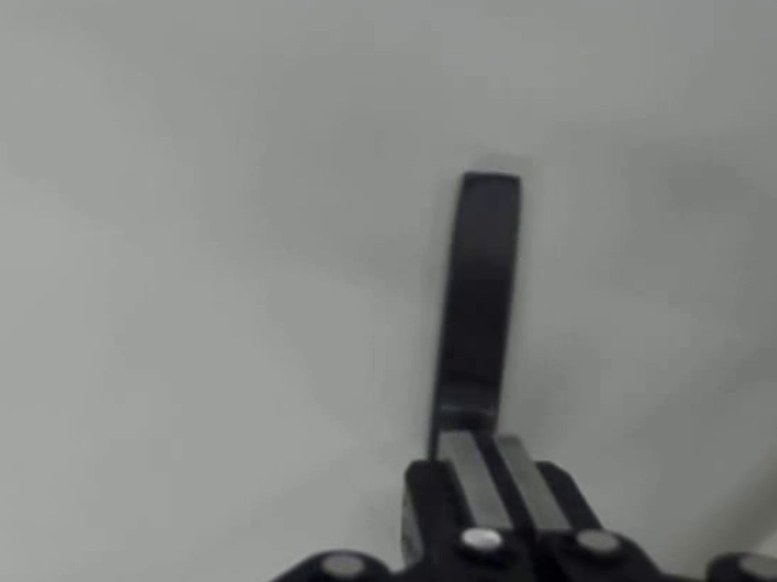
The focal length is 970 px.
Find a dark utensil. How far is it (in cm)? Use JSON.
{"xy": [479, 284], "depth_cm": 16.4}
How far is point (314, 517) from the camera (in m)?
0.181
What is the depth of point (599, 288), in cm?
16.7
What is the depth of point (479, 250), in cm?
16.3
